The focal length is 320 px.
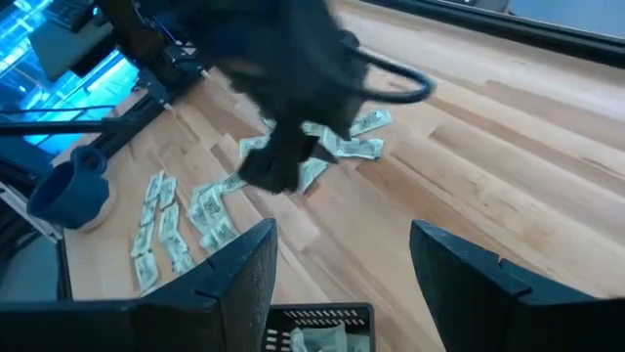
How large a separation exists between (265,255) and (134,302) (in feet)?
0.172

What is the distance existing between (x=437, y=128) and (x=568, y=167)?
14.3 cm

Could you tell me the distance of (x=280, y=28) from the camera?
0.595 feet

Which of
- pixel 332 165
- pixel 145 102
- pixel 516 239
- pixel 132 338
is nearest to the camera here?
pixel 132 338

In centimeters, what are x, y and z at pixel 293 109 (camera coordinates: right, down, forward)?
(-2.2, -5.9, 27.9)

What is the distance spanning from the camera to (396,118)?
43.8 centimetres

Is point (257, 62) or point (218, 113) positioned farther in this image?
point (218, 113)

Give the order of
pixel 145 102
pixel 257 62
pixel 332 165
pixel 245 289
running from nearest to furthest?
pixel 245 289 < pixel 257 62 < pixel 332 165 < pixel 145 102

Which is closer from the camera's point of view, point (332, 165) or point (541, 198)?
point (541, 198)

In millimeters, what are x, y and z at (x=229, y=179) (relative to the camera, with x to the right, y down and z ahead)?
(-142, 5, 505)

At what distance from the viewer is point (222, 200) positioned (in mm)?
488

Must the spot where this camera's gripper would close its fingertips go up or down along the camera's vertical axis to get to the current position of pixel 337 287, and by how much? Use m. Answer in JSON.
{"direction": "down", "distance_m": 0.105}

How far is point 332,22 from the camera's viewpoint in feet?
0.656

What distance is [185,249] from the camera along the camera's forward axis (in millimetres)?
465

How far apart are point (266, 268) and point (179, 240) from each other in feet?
1.445

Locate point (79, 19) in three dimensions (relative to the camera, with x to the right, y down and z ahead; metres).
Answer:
(-0.806, -0.530, 1.061)

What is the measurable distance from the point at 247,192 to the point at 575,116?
1.377 feet

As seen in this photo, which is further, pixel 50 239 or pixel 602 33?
pixel 50 239

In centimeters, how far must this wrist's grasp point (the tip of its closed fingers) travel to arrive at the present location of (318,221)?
29.8

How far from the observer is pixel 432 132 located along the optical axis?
1.329ft

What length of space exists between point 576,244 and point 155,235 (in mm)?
542

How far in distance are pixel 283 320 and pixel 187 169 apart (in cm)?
34.9

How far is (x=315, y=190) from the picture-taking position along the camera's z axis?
1.414 ft

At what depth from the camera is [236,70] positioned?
0.236 m

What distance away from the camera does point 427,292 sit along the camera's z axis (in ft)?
0.306

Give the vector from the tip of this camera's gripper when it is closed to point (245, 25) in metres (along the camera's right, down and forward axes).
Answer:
(-0.052, -0.104, 0.071)

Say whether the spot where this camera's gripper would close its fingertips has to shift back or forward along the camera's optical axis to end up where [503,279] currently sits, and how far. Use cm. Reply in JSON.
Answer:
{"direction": "back", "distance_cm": 4.4}
